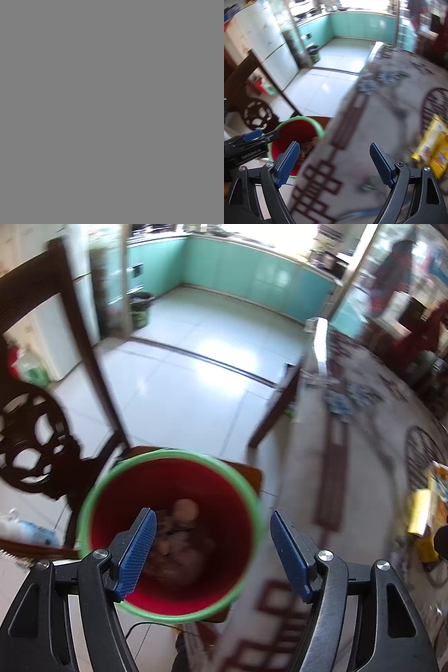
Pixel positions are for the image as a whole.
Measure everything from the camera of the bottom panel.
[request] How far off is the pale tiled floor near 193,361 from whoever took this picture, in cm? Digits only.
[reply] 137.8
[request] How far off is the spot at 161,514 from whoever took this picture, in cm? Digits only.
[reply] 41.0
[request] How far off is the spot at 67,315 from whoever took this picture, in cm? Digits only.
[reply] 21.9
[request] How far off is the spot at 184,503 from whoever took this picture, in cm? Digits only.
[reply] 41.2
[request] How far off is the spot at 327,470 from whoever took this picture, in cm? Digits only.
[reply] 25.0
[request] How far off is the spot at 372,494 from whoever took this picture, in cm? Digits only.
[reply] 25.2
